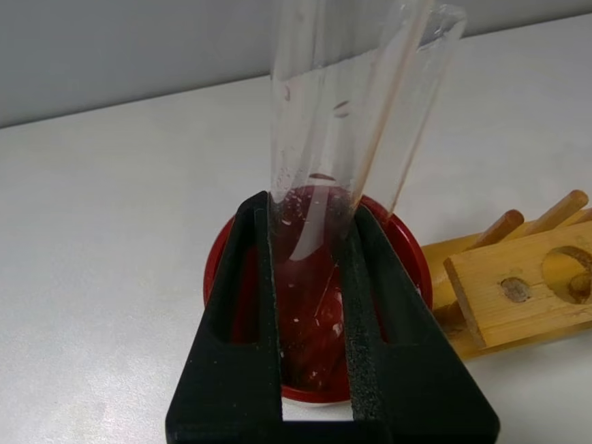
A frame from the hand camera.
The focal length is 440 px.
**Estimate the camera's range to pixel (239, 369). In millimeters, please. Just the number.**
77

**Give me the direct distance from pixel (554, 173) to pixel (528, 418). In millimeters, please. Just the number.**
154

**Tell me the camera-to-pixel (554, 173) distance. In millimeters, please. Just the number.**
295

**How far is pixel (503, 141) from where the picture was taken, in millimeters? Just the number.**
305

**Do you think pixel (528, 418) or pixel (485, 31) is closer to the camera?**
pixel (528, 418)

